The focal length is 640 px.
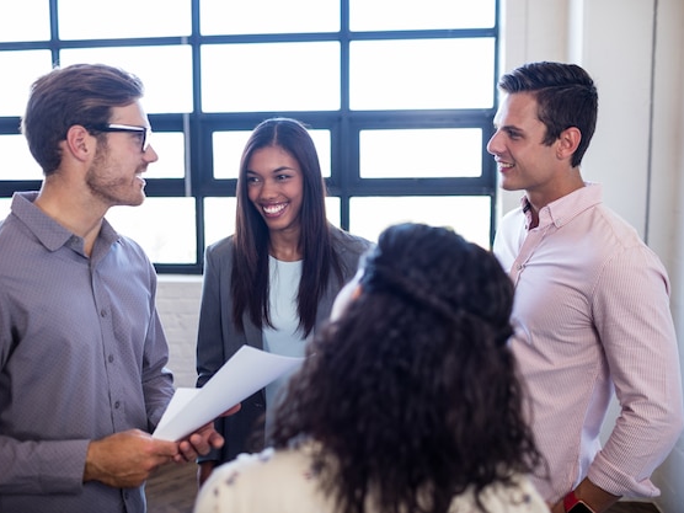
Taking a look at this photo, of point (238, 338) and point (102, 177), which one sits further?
point (238, 338)

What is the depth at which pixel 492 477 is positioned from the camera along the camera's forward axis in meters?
0.75

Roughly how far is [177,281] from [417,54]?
1.69 m

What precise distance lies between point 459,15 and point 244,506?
115 inches

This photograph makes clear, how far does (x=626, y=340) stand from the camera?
4.21ft

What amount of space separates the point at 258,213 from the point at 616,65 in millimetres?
1698

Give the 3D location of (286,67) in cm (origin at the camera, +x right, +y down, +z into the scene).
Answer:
(-29, -99, 332)

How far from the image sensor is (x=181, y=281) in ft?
10.8

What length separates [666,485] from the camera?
2627 millimetres

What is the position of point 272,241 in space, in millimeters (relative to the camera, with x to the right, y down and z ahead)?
(-200, -43, 1825)

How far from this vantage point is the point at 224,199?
344cm

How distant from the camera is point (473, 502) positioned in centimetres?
75

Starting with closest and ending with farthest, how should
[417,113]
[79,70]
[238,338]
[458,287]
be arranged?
[458,287] → [79,70] → [238,338] → [417,113]

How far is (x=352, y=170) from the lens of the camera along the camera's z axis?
3.34 metres

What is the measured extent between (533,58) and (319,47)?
1.08 meters

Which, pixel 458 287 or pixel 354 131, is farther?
pixel 354 131

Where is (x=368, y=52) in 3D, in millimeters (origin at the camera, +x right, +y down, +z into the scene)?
(135, -1045, 3254)

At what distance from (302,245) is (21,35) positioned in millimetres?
2585

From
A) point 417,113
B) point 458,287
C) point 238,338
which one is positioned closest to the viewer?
point 458,287

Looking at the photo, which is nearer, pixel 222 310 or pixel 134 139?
pixel 134 139

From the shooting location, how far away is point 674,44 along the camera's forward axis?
254 cm

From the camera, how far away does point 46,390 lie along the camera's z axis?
3.86ft

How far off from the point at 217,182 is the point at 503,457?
287 cm
